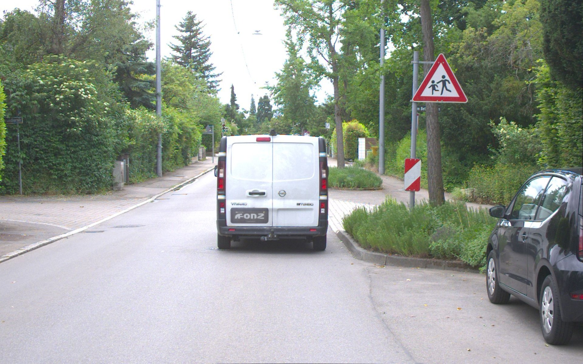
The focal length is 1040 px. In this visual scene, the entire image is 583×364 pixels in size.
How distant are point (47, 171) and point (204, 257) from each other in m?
19.6

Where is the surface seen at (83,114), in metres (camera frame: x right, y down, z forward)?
(-6.86, -2.13, 34.68)

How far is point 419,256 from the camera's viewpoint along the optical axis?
1505cm

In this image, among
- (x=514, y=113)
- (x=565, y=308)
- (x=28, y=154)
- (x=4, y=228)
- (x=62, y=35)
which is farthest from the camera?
(x=514, y=113)

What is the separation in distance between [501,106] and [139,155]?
16.0 m

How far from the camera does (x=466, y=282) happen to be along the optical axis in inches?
516

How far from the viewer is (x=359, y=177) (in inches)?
1543

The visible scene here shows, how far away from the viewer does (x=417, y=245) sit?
1504cm

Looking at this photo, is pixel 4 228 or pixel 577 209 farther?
pixel 4 228

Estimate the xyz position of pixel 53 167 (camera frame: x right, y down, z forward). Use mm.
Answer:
(-7847, -345, 34629)

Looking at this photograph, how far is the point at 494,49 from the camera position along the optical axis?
39337 millimetres

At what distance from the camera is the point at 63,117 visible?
1365 inches

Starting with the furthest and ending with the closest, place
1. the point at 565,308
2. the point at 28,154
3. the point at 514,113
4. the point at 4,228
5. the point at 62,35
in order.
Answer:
the point at 514,113 > the point at 62,35 > the point at 28,154 > the point at 4,228 > the point at 565,308

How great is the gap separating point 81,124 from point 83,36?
12.9 feet

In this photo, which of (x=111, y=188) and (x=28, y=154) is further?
(x=111, y=188)

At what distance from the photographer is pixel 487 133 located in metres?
38.9

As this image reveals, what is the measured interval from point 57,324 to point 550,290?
14.8 feet

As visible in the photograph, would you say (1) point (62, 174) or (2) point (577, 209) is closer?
(2) point (577, 209)

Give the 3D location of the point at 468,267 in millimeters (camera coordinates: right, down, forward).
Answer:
(2438, 1206, 14184)

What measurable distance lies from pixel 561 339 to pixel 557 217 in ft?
3.67

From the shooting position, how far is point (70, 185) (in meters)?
35.2

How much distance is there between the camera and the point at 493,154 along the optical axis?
40.2 meters

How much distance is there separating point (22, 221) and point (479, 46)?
21.8 metres
